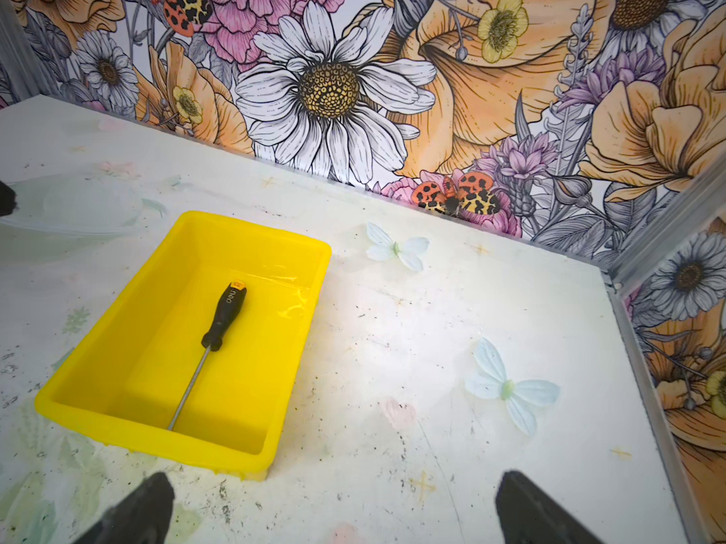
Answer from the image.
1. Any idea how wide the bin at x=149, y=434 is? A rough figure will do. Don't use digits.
one hundred seventy-six millimetres
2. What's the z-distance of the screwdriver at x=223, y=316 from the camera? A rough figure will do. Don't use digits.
three hundred sixty-four millimetres
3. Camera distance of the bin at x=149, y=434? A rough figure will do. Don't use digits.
two hundred thirty-two millimetres
